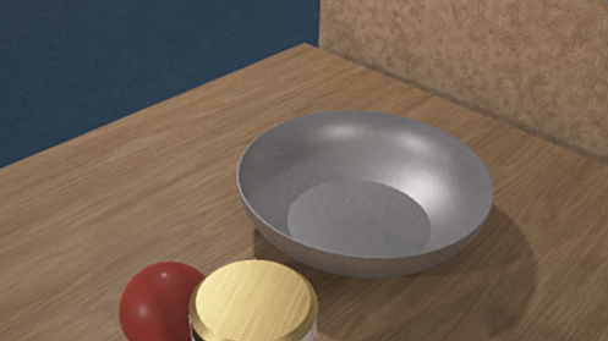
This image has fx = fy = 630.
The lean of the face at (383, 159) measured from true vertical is 51°.
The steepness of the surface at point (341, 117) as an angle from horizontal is 81°.
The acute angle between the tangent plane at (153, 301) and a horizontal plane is 34°.
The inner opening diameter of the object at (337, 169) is 21 centimeters.
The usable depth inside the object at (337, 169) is 5 centimeters.
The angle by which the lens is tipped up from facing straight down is 56°.
